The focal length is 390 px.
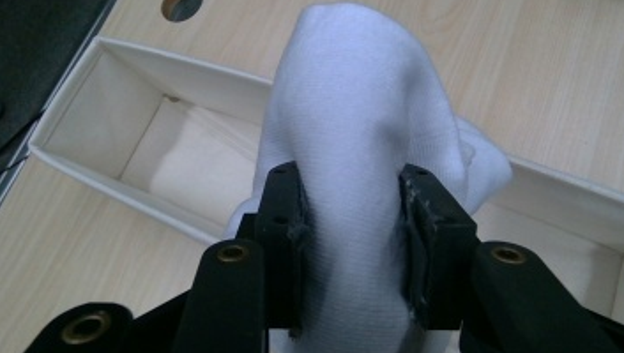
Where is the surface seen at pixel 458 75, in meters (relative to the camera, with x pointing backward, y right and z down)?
(-0.327, 0.126, -0.087)

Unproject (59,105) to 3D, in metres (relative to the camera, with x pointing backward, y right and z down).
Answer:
(-0.299, -0.198, -0.056)

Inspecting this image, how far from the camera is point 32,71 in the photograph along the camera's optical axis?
4.316 ft

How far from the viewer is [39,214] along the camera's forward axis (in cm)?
38.2

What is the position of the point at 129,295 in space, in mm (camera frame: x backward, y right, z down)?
(-337, -160, 105)

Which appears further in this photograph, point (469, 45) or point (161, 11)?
point (161, 11)

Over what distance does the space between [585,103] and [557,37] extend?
63 millimetres

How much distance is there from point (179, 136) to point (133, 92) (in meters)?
0.056

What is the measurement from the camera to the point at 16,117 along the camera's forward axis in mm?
1277

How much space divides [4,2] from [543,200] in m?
1.902

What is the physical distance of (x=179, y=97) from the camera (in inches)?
14.54

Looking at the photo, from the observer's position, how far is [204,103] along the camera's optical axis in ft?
1.152

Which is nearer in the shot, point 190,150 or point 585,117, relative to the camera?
point 585,117

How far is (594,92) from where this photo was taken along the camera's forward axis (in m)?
0.299

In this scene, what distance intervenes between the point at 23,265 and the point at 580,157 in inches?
19.63

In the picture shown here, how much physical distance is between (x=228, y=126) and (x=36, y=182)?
21.9 centimetres

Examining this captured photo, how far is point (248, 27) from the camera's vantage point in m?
0.387

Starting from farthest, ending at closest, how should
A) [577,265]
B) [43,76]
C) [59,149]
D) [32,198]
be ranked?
1. [43,76]
2. [32,198]
3. [59,149]
4. [577,265]

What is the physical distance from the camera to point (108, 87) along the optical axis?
32.8 centimetres

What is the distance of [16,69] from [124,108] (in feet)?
4.421

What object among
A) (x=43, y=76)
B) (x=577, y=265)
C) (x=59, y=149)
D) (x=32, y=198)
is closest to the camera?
(x=577, y=265)

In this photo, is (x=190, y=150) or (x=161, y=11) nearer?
(x=190, y=150)

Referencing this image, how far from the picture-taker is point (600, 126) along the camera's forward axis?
291 millimetres
